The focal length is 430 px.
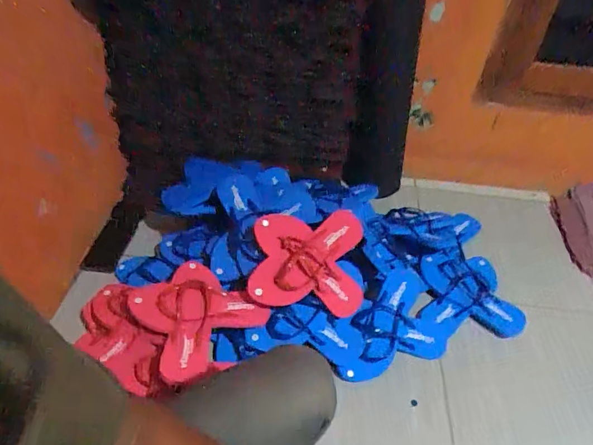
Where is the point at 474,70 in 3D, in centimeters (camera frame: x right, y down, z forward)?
(42.3, -36.2, 101.6)

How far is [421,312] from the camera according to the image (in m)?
0.892

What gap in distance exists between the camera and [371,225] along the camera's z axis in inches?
37.14

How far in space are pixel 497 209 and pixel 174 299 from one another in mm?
1053

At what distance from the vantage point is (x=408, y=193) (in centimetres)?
128.9

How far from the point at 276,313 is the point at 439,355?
35.6 cm

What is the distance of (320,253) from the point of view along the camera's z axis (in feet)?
2.614

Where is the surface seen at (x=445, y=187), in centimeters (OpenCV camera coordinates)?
(44.3, -10.6, 127.2)

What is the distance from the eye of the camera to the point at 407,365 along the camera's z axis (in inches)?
33.30

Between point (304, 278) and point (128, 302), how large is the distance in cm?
31.6

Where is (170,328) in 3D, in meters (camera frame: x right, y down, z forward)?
(-0.221, 0.185, 0.748)

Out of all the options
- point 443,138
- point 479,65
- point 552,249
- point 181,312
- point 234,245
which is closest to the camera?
point 181,312

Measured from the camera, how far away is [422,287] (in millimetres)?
964

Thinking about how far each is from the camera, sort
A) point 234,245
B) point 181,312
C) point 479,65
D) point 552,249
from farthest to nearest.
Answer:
point 552,249, point 479,65, point 234,245, point 181,312

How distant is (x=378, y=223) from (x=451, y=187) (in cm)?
40.9

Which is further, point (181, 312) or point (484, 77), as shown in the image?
point (484, 77)

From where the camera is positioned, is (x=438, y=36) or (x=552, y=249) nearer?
(x=438, y=36)

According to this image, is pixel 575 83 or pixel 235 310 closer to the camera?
pixel 235 310

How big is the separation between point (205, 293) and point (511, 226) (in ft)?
3.802

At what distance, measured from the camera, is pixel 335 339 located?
814mm

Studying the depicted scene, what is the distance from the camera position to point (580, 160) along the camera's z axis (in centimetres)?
124.3

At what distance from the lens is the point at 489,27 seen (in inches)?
35.01
